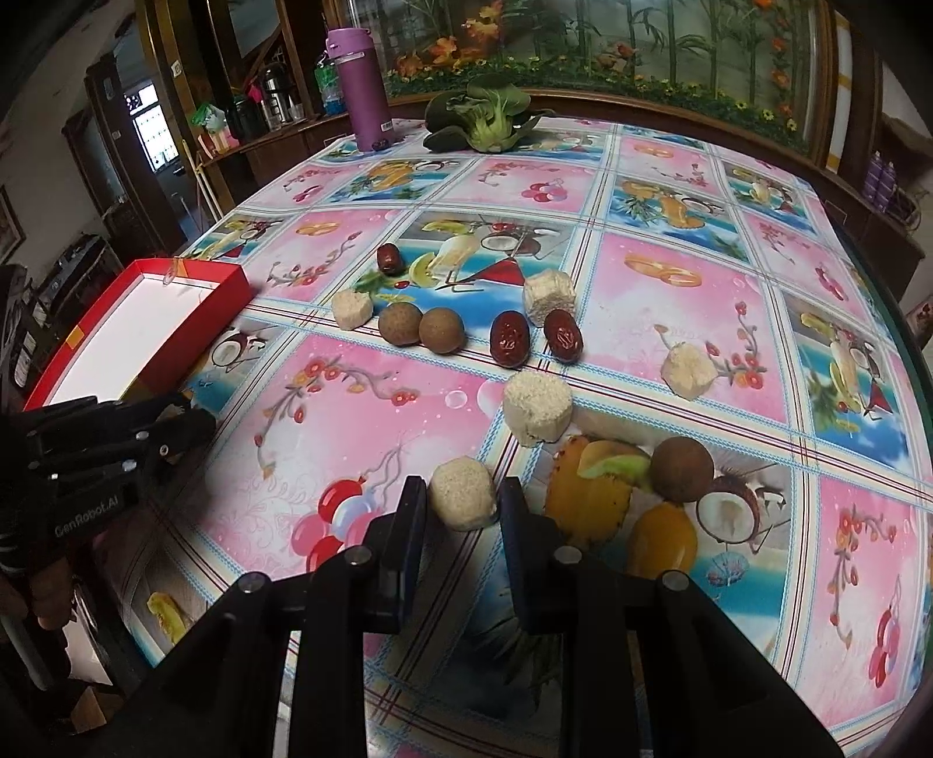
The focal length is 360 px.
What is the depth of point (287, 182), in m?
0.394
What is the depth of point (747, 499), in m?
0.108
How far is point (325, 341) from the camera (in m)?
0.189
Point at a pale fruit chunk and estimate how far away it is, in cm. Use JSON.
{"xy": [463, 492], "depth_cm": 11.4}
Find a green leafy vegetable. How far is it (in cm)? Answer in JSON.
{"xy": [481, 116], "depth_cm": 31.2}
